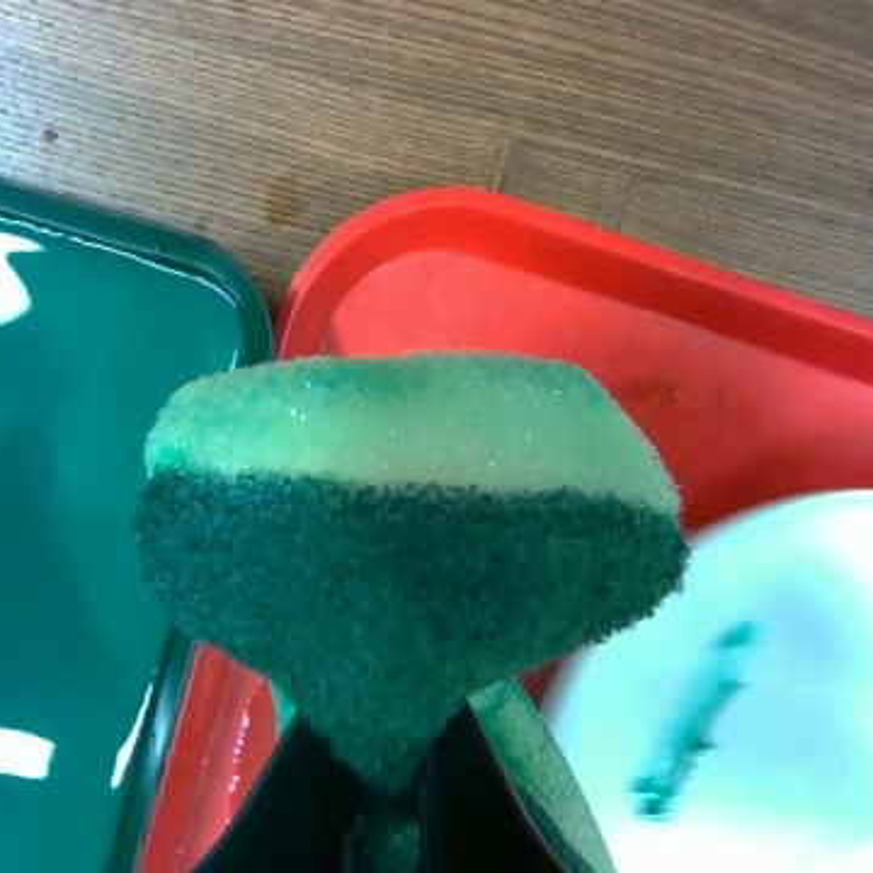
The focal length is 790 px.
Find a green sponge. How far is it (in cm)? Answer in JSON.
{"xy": [406, 522], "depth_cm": 6.5}
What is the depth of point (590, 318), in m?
0.224
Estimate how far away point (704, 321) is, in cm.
22.6
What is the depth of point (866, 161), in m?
0.230
